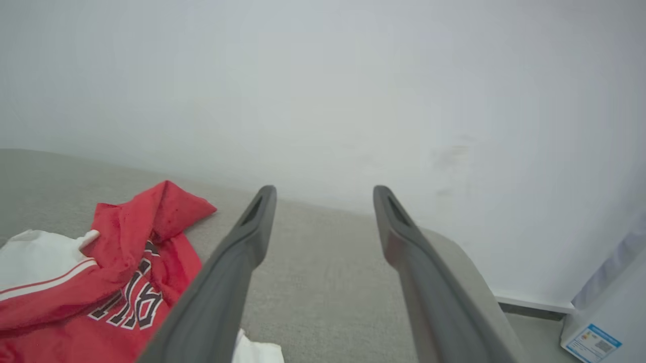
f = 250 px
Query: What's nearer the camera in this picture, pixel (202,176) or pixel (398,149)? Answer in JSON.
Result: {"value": "pixel (398,149)"}
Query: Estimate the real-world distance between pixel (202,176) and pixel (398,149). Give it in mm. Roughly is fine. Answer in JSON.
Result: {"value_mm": 527}
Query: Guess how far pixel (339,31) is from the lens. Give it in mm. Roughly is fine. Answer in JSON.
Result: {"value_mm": 503}
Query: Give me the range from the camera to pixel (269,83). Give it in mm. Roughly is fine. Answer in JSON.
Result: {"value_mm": 561}
